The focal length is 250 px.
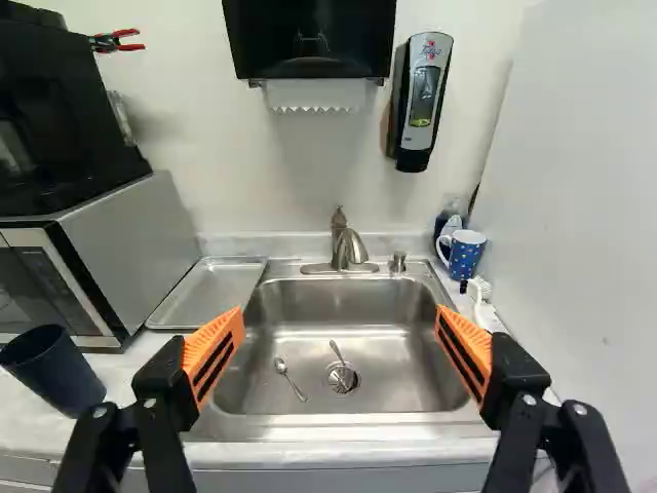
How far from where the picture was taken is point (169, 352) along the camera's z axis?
0.394ft

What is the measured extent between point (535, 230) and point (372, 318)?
18.92 inches

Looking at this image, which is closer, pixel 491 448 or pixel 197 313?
pixel 491 448

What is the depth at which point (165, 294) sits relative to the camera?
61.9 cm

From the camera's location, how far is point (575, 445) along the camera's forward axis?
0.293 ft

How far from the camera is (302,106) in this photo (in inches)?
18.33

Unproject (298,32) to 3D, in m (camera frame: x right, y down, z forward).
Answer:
(-0.063, -0.365, 0.390)

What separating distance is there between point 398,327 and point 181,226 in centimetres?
70.8

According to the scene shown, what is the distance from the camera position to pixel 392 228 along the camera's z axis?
80.9 cm

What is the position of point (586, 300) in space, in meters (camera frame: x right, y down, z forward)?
(0.397, 0.069, 0.378)

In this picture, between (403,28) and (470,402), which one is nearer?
(470,402)

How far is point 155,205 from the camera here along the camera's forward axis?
0.579m

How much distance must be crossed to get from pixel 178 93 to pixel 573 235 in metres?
0.901

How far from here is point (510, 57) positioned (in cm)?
56.1

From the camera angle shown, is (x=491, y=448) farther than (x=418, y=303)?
No

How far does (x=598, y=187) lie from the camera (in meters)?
0.356

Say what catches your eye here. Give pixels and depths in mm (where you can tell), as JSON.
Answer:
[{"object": "blue dotted mug", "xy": [464, 254], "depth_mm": 646}, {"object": "shallow metal tray", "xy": [205, 293], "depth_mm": 685}, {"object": "microwave", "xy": [133, 236], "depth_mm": 514}, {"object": "stainless sink", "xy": [395, 308], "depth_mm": 755}, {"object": "faucet", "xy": [351, 247], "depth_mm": 530}, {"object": "dark tumbler", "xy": [56, 370]}]

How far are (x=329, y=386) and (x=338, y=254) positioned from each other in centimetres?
37.1
